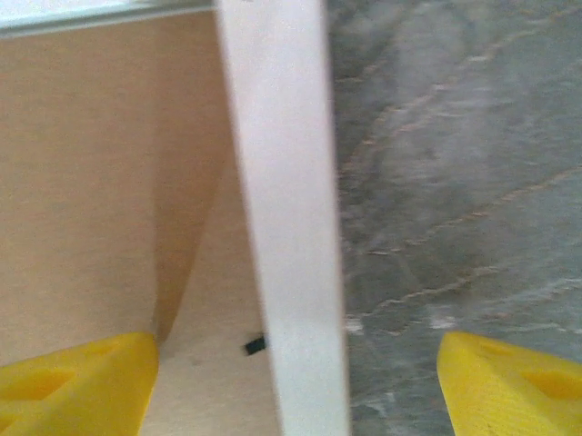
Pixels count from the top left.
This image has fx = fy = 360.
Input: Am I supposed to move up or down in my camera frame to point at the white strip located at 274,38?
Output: up
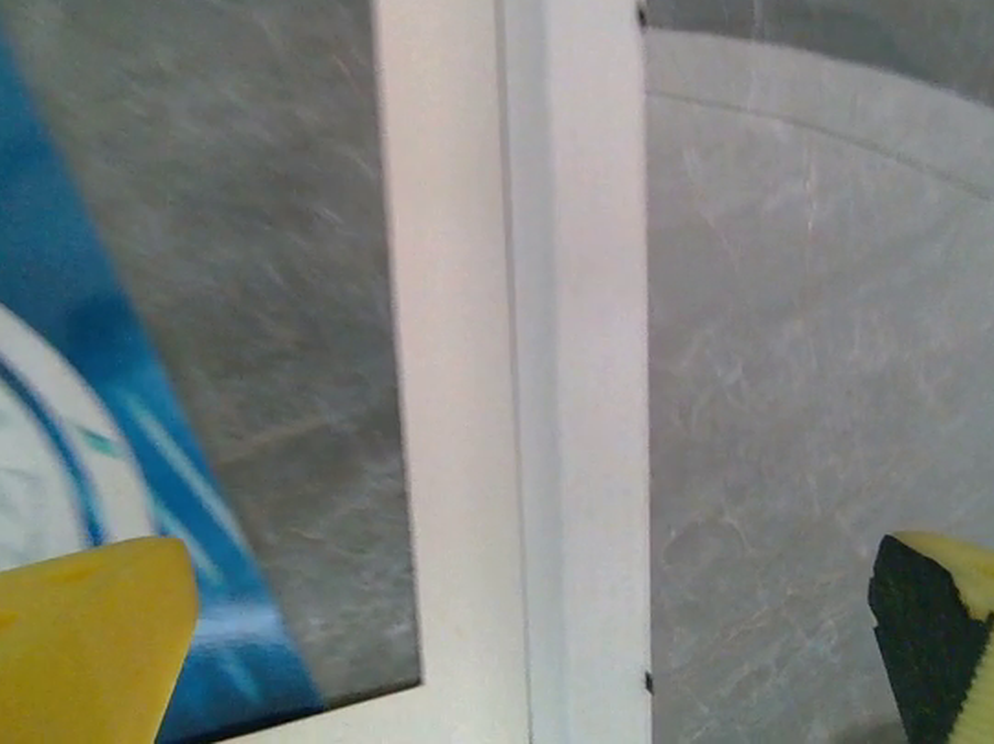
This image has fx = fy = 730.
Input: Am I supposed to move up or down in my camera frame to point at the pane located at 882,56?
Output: up
